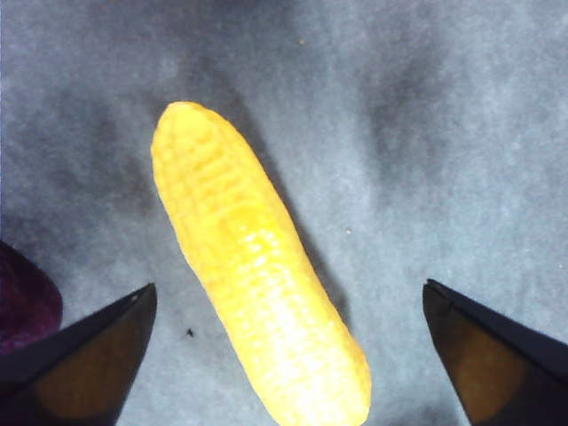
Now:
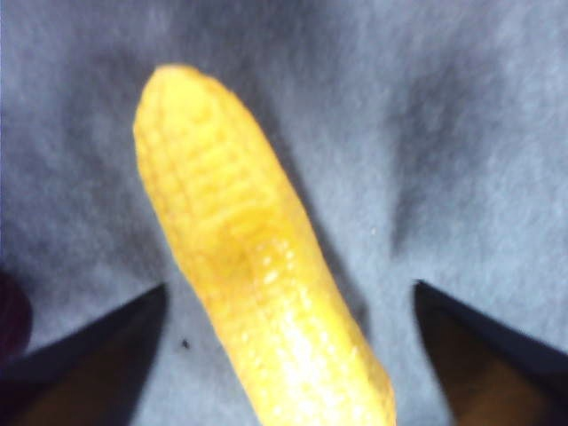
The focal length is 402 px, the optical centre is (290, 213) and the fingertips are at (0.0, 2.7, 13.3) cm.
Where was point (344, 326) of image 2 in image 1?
[322, 303]
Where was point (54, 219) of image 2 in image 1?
[82, 225]
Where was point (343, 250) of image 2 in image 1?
[324, 249]
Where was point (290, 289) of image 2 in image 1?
[276, 271]
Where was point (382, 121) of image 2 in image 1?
[351, 141]
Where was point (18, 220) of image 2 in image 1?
[52, 226]
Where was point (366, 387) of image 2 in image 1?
[342, 355]
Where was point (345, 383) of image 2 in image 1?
[324, 351]
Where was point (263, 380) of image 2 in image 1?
[255, 349]
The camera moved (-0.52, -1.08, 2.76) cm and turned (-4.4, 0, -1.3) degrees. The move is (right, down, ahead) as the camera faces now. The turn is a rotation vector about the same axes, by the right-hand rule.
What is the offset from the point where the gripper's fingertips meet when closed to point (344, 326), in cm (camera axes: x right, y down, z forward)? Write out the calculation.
Match in image 1: (322, 303)
Lens distortion: small
Corrected for the turn = (322, 303) rotated by (4.4, 0, 1.3) degrees = (320, 272)
Shift in y = 272 - 326 = -54 px
Pixels from centre = 272 - 213 = 59 px
Depth = (focal length * move down - pixels from centre * move ahead) / shift = (402 * (-1.08) - 59 * 2.76) / (-54) = (-434.16 - 162.84) / (-54) = -597 / (-54) = 11.1 cm
Right of the camera = (x - centre x) * depth / focal length = (344 - 290) * 11.1 / 402 = 1.5 cm
Down from the camera = (y - centre y) * depth / focal length = (326 - 213) * 11.1 / 402 = 3.1 cm
From the fingertips = (right, down, depth) - fingertips = (1.5, 3.1, 11.1) - (0.0, 2.7, 13.3) = (1.5, 0.4, -2.2) cm
Between the fingers? yes
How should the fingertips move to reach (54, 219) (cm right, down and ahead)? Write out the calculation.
Match in image 1: (82, 225)
Lens distortion: small
Corrected for the turn = (82, 225) rotated by (4.4, 0, 1.3) degrees = (82, 189)
Shift in y = 189 - 219 = -30 px
Pixels from centre = 189 - 213 = -24 px
Depth = (focal length * move down - pixels from centre * move ahead) / shift = (402 * (-1.08) - (-24) * 2.76) / (-30) = (-434.16 - (-66.24)) / (-30) = -367.92 / (-30) = 12.3 cm
Right of the camera = (x - centre x) * depth / focal length = (54 - 290) * 12.3 / 402 = -7.2 cm
Down from the camera = (y - centre y) * depth / focal length = (219 - 213) * 12.3 / 402 = 0.2 cm
From the fingertips = (right, down, depth) - fingertips = (-7.2, 0.2, 12.3) - (0.0, 2.7, 13.3) = (-7.2, -2.5, -1.0) cm
Between the fingers? no
